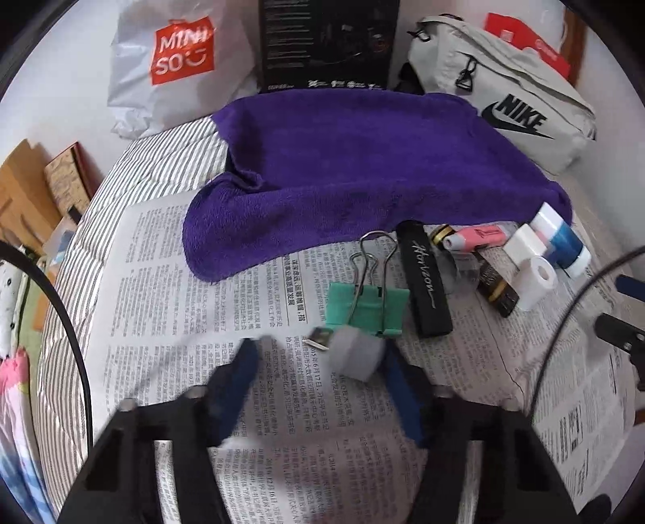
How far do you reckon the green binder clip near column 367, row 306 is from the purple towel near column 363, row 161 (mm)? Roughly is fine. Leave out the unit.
144

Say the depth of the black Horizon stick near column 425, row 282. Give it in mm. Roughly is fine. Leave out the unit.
134

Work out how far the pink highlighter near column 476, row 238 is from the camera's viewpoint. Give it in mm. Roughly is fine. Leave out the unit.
137

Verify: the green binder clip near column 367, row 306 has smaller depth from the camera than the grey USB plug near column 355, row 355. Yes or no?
no

